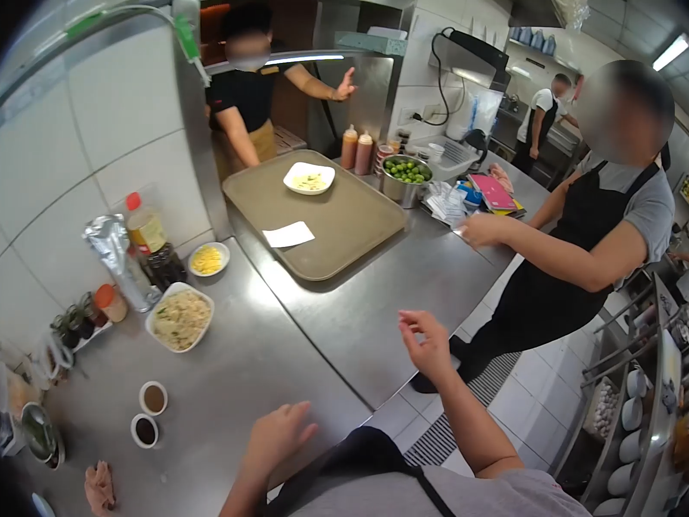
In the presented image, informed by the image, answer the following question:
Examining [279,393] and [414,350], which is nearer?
[414,350]

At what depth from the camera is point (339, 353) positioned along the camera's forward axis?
53.2 cm

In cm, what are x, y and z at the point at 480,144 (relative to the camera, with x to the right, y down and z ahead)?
(64.6, -55.2, 106.3)

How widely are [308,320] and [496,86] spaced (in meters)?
0.943

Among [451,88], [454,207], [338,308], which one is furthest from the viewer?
[451,88]

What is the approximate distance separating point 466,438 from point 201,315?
1.796 feet

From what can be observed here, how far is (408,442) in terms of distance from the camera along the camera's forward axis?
3.620 ft

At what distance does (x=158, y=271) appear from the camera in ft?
1.847

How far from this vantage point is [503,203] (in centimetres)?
92.0

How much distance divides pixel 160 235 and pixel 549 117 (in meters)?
3.264

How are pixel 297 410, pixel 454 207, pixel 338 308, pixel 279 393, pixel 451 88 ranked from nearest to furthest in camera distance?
1. pixel 297 410
2. pixel 279 393
3. pixel 338 308
4. pixel 454 207
5. pixel 451 88

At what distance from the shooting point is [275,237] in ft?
2.272

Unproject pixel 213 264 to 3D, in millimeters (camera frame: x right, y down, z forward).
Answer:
(-339, 16, 628)

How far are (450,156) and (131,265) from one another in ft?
4.119

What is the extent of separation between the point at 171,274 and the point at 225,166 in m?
0.795

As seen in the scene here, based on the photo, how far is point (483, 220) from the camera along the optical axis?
0.575 metres

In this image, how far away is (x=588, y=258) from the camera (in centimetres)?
39.4

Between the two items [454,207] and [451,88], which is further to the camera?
[451,88]

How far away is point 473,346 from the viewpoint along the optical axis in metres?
1.126

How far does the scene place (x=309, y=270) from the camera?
65.8 cm

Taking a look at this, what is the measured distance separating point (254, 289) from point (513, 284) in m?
0.969

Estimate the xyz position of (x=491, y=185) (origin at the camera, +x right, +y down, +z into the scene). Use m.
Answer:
(0.625, -0.314, 0.981)
